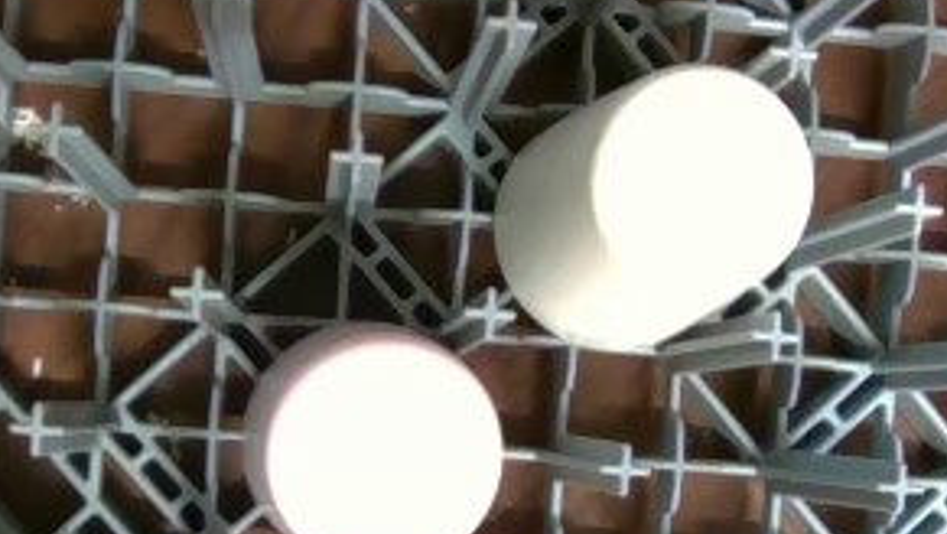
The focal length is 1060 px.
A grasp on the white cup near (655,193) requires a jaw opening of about 6.0 cm.
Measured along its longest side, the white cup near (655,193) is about 9.0 cm.
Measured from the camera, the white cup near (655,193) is 25.8 cm away.
